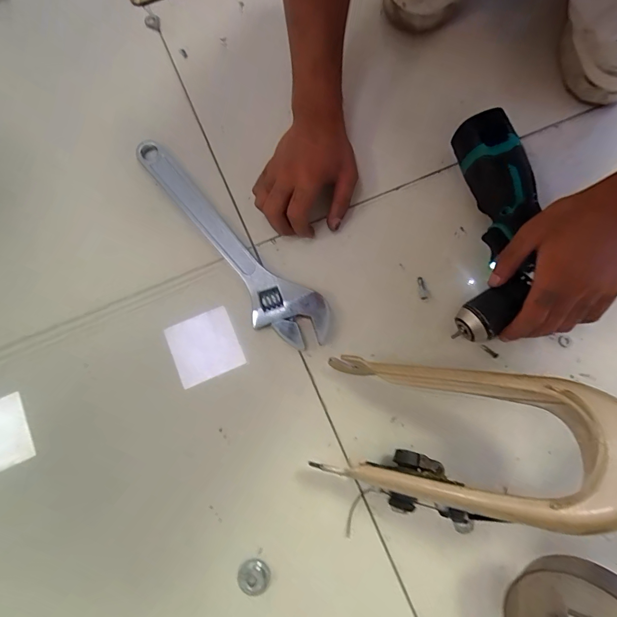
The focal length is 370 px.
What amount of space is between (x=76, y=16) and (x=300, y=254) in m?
0.365

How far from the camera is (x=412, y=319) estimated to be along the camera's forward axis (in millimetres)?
379

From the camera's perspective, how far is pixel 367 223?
0.406 metres

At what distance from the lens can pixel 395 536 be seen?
33.5 centimetres

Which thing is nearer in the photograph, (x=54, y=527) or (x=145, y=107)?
(x=54, y=527)

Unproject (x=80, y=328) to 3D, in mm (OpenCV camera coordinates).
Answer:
(-233, 21, 375)

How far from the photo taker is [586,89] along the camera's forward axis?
418 mm

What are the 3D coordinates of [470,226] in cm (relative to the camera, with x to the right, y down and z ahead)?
(17.7, -9.0, 40.2)

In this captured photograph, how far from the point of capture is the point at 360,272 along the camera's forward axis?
0.393 metres

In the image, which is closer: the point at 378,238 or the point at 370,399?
the point at 370,399

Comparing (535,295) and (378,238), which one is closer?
(535,295)

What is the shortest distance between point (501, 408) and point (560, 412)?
10.1cm

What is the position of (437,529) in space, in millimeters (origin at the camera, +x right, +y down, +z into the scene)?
(118, 202, 336)

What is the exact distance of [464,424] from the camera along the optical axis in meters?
0.363

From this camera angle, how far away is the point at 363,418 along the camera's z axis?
1.183 ft

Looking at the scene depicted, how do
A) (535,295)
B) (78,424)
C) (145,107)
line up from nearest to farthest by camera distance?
(535,295) < (78,424) < (145,107)

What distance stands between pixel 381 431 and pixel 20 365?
14.32 inches

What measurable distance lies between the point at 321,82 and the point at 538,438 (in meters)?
0.414

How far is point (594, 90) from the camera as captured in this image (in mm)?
417

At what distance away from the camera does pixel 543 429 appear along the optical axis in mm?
364

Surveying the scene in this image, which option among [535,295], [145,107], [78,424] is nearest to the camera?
[535,295]

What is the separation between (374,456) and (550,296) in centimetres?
21.1

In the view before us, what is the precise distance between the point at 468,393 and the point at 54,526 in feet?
1.278
